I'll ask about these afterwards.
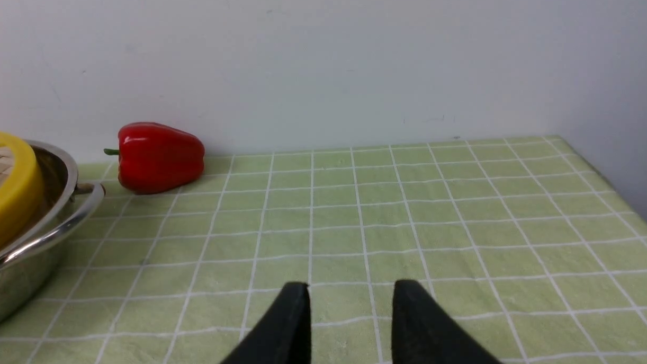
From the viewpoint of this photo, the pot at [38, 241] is 32.8 cm away.
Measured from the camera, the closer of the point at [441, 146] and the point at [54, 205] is the point at [54, 205].
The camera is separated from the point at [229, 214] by 48.6 cm.
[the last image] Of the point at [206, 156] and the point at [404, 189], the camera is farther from the point at [206, 156].
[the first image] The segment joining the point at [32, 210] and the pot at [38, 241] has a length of 6.4 cm.
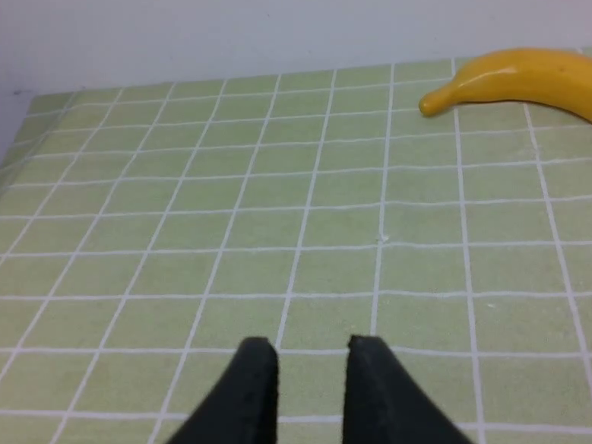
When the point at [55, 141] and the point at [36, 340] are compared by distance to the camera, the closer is the point at [36, 340].
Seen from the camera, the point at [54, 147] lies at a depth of 48.5 cm.
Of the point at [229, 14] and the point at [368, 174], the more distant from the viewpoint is the point at [229, 14].
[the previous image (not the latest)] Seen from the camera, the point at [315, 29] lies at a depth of 52.6 cm.
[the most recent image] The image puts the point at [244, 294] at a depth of 34.3 cm.
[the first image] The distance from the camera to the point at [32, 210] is 37.9 cm.
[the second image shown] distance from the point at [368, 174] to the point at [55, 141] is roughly 23.3 cm
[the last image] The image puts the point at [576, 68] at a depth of 41.9 cm.
